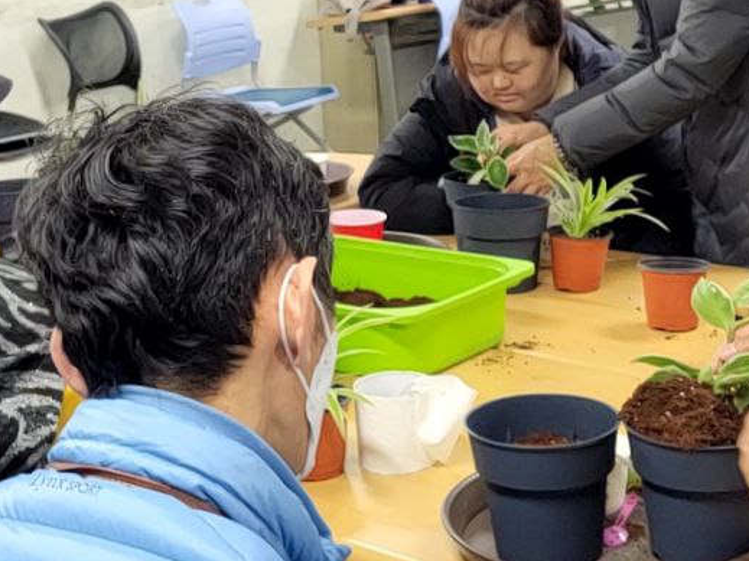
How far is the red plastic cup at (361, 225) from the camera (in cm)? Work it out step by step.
Opposite edges: (330, 220), (385, 226)
Real size ≈ 9.0 cm
Size in the image = sqrt((385 - 330)^2 + (226 - 220)^2) = 55 px
Focal length ≈ 1580 px
Distance from the camera = focal length * real size / size in the image = 1580 * 9.0 / 55 = 258.5 cm
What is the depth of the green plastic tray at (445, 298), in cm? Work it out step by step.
Opposite edges: (331, 273), (533, 273)
Real size ≈ 28.3 cm
Size in the image = 533 - 331 = 202 px
Distance from the camera = focal length * real size / size in the image = 1580 * 28.3 / 202 = 221.4 cm
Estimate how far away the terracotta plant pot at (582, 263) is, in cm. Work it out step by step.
Opposite edges: (580, 236), (579, 294)
Real size ≈ 9.3 cm
Size in the image = sqrt((580 - 579)^2 + (294 - 236)^2) = 58 px
Distance from the camera = focal length * real size / size in the image = 1580 * 9.3 / 58 = 253.3 cm
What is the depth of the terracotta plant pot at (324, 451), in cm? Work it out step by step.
Opposite edges: (329, 411), (308, 482)
Real size ≈ 8.6 cm
Size in the image = sqrt((329 - 308)^2 + (482 - 411)^2) = 74 px
Distance from the camera = focal length * real size / size in the image = 1580 * 8.6 / 74 = 183.6 cm
